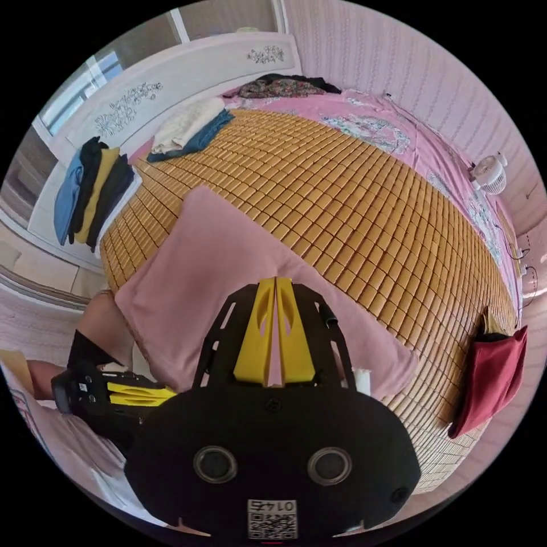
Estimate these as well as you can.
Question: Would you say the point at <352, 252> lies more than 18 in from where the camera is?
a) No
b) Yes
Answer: a) No

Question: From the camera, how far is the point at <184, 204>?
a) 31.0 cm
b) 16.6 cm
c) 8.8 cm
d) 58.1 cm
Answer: a) 31.0 cm

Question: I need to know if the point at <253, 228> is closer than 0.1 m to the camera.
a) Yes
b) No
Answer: b) No

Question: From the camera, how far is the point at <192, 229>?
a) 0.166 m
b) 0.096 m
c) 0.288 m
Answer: c) 0.288 m

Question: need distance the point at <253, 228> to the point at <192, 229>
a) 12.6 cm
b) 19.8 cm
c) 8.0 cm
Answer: a) 12.6 cm

